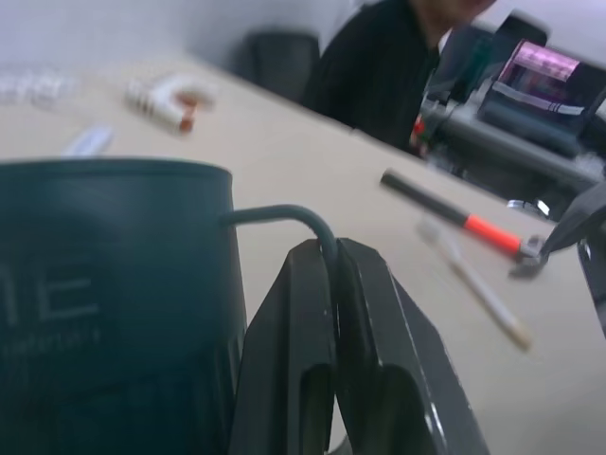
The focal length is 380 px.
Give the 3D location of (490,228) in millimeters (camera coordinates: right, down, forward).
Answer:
(251, -2, 501)

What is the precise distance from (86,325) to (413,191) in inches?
20.69

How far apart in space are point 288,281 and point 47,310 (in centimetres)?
4.4

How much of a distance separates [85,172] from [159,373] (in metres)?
0.043

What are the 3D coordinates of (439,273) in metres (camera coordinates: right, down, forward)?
(0.160, 0.051, 0.438)

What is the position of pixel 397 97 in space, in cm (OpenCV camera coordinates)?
(22.6, -31.7, 89.5)

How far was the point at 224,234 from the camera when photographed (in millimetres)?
95

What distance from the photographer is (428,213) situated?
21.08 inches

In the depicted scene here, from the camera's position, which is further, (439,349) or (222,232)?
(222,232)

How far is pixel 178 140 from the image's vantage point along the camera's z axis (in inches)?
20.45

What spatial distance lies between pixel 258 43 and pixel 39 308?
0.994m

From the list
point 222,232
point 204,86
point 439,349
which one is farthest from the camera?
point 204,86

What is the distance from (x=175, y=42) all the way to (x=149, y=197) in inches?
33.50

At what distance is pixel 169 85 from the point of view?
0.616 m

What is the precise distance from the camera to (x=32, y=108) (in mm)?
487

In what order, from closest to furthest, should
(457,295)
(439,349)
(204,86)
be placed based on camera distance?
(439,349) < (457,295) < (204,86)

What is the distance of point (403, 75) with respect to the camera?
0.878 metres

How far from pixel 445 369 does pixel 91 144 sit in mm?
491

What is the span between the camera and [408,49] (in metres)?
0.852

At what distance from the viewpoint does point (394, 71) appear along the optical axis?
87.1 centimetres

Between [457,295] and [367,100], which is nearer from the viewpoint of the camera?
[457,295]

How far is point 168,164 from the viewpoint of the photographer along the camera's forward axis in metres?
0.083

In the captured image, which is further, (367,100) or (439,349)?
(367,100)
